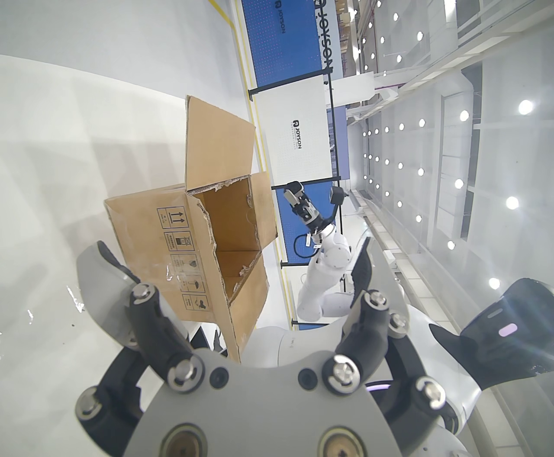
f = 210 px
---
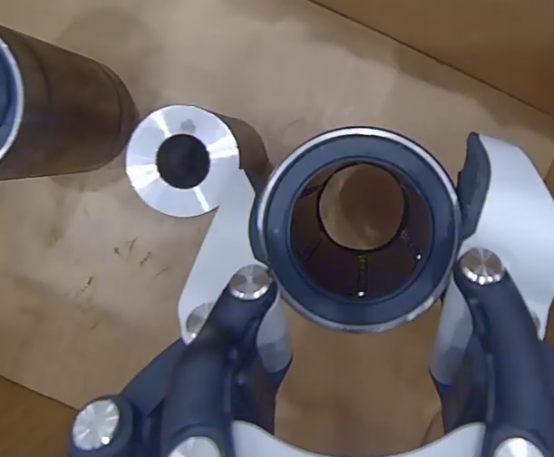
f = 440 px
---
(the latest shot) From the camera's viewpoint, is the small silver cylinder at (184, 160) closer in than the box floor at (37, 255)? yes
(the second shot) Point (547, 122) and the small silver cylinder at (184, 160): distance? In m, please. I'd say 0.15 m.
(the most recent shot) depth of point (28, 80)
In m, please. The depth is 0.14 m.
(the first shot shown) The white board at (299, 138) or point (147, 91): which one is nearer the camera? Pretty sure it's point (147, 91).
